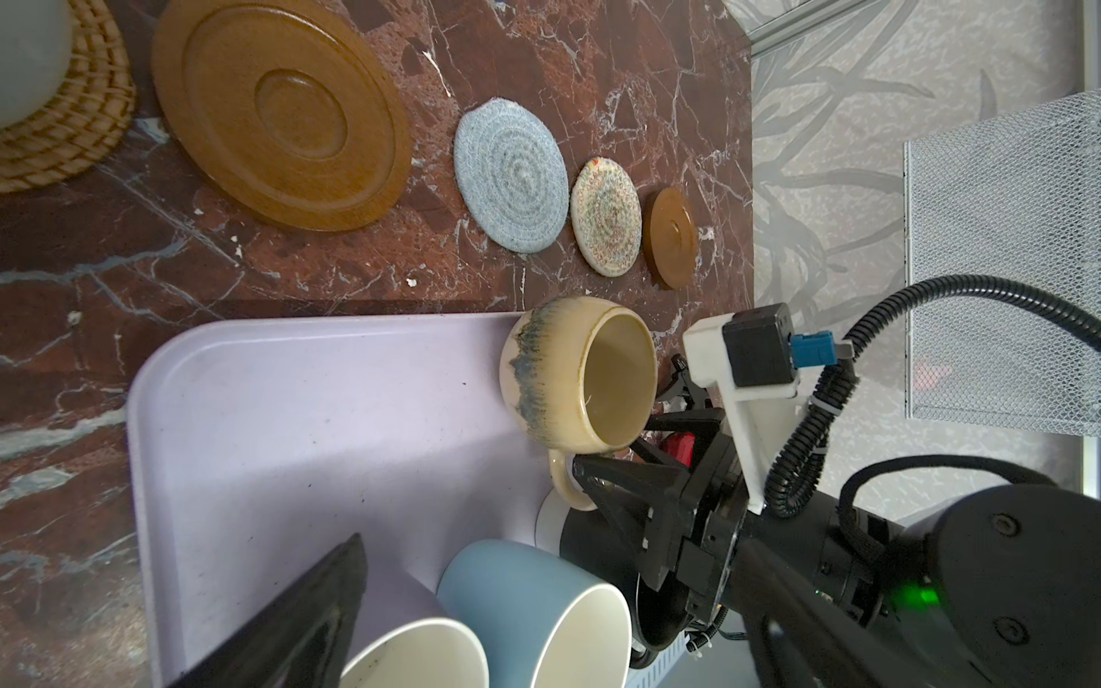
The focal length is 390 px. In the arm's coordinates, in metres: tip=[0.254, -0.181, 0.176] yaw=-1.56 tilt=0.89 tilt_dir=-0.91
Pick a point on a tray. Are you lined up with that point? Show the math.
Tray: at (307, 431)
Going straight down, the gripper lands at: (331, 450)
Error right in the picture ≈ -0.012 m
Error up in the picture ≈ 0.011 m
Picture right, in the arm's axes = (cos(yaw), sin(yaw)) = (cos(-1.56), sin(-1.56)) = (0.011, -1.000)
Picture up, in the arm's axes = (-sin(yaw), cos(yaw)) = (1.000, 0.011)
Move = error right · picture right + error up · picture up = -0.012 · (0.011, -1.000) + 0.011 · (1.000, 0.011) = (0.011, 0.012) m
Goal = tip + move = (0.254, -0.181) + (0.011, 0.012) = (0.265, -0.169) m
Length of the move = √(0.011² + 0.012²) = 0.016 m
Lined up (within 0.02 m)? 0.016 < 0.02, so yes
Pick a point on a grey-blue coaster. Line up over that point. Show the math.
Grey-blue coaster: at (510, 168)
Going straight down, the gripper lands at: (331, 450)
Error right in the picture ≈ 0.117 m
Error up in the picture ≈ 0.179 m
Picture right, in the arm's axes = (cos(yaw), sin(yaw)) = (cos(-1.56), sin(-1.56)) = (0.011, -1.000)
Picture up, in the arm's axes = (-sin(yaw), cos(yaw)) = (1.000, 0.011)
Move = error right · picture right + error up · picture up = 0.117 · (0.011, -1.000) + 0.179 · (1.000, 0.011) = (0.180, -0.115) m
Goal = tip + move = (0.254, -0.181) + (0.180, -0.115) = (0.434, -0.296) m
Length of the move = √(0.180² + (-0.115)²) = 0.214 m
Lined up before the move (within 0.02 m)? 0.214 ≥ 0.02, so no
